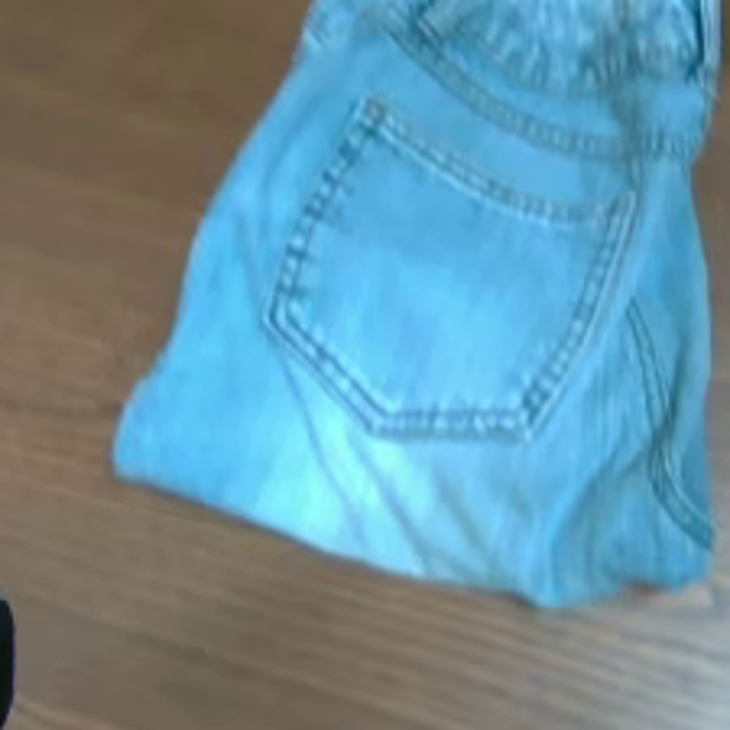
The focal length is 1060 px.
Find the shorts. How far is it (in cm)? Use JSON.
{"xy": [420, 397], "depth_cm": 40.5}
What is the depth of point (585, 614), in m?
0.418
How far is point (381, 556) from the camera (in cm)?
41.9
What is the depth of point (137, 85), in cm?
54.0
